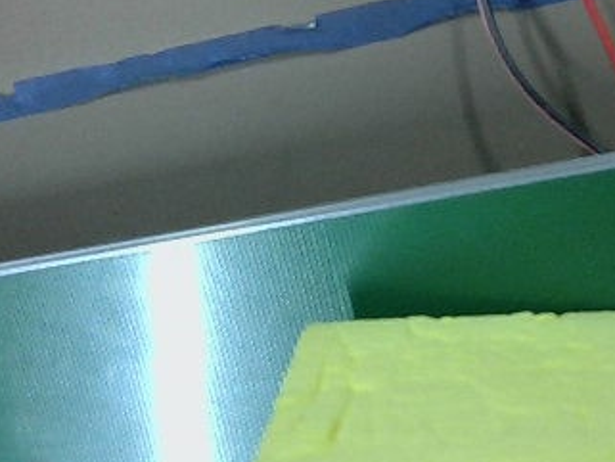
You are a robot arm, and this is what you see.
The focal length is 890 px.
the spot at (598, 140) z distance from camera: 21 centimetres.
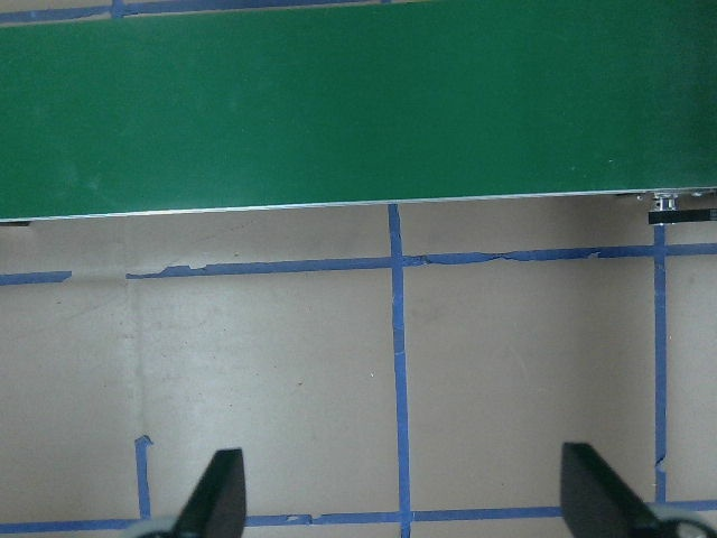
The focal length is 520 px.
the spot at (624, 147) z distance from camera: 40 centimetres.
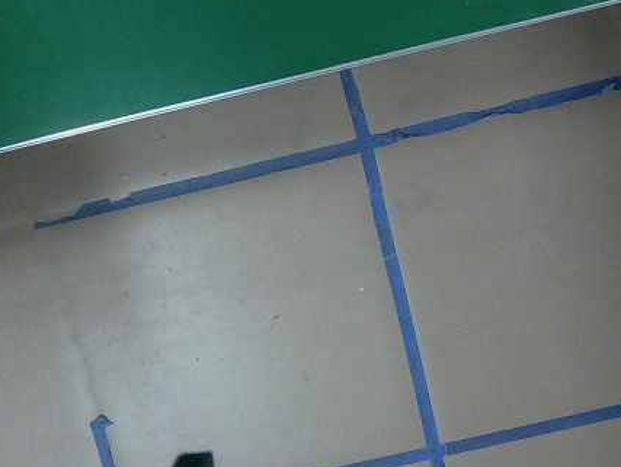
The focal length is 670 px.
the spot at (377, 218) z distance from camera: 49 centimetres.
